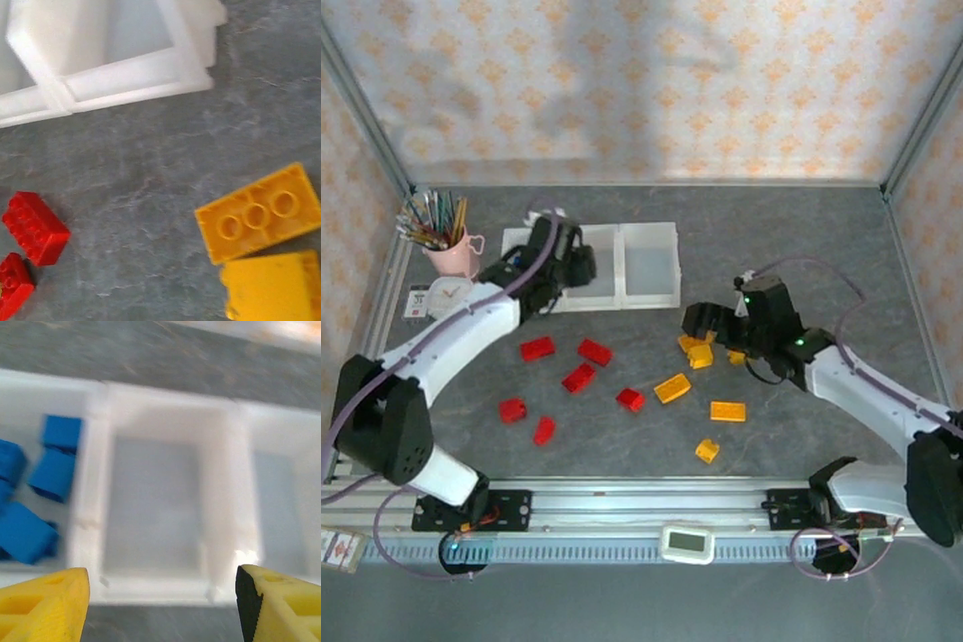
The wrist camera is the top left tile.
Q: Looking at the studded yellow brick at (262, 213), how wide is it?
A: The studded yellow brick at (262, 213): about 1.3 inches.
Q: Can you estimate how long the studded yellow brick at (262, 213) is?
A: Estimated 2.5 inches.
